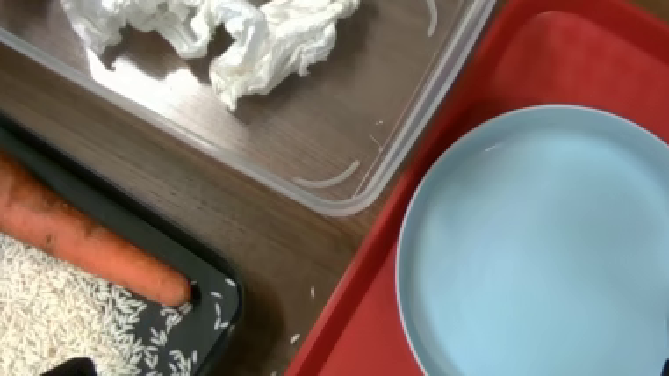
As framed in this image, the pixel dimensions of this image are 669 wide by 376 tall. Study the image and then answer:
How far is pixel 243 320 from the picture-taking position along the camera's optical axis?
1.016 ft

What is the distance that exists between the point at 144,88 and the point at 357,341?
187 millimetres

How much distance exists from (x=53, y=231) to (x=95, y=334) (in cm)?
5.8

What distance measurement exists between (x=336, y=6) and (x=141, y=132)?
0.428ft

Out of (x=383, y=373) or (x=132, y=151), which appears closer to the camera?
(x=383, y=373)

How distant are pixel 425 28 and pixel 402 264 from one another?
5.69 inches

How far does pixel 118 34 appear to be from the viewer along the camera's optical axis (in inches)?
12.94

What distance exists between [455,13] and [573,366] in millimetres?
215

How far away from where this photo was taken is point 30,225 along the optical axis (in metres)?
0.294

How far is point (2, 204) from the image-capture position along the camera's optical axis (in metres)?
0.293

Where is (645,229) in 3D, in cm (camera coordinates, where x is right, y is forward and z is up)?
(17.8, 31.0, -2.4)

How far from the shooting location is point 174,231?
12.20 inches

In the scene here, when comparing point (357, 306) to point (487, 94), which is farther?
point (487, 94)

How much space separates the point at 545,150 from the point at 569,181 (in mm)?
23

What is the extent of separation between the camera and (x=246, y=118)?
332 mm

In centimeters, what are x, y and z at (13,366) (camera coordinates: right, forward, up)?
(-16.3, 30.3, -9.1)

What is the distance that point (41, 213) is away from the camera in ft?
0.969

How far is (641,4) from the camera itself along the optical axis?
0.344m

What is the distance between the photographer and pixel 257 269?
315mm

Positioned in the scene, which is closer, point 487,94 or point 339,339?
point 339,339

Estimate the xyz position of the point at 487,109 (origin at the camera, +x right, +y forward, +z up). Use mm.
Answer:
(90, 329, 46)
